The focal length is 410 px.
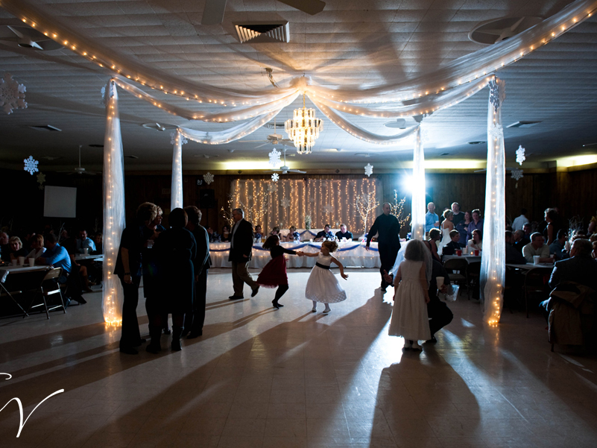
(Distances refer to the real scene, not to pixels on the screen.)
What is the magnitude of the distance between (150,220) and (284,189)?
1113 cm

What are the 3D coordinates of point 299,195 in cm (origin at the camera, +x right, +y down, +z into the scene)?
(5, -106, 1534)

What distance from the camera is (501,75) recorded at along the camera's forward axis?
18.8ft

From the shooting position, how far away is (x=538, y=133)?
9.84 meters

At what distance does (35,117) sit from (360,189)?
10.6 metres

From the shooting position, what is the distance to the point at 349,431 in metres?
2.68

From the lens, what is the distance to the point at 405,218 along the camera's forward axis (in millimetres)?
15187

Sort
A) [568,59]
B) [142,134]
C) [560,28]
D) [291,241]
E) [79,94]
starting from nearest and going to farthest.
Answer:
[560,28] < [568,59] < [79,94] < [142,134] < [291,241]

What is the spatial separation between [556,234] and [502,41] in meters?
4.62

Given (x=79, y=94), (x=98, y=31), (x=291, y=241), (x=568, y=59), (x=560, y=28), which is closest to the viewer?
(x=560, y=28)

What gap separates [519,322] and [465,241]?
4786mm

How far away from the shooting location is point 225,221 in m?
15.4

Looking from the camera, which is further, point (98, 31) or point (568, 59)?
point (568, 59)

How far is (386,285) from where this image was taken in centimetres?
759

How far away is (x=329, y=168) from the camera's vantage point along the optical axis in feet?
49.9

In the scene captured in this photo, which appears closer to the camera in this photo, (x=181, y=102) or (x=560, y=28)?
(x=560, y=28)

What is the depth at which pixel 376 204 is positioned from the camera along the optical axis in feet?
50.1

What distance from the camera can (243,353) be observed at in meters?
4.16

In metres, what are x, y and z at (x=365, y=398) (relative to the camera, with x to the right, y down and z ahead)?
(0.51, 1.34, 3.17)

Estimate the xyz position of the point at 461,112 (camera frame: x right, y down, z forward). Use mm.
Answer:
(3074, -2106, 7826)

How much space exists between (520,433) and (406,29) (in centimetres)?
377

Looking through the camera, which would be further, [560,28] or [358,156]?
[358,156]

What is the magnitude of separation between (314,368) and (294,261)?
24.6 feet
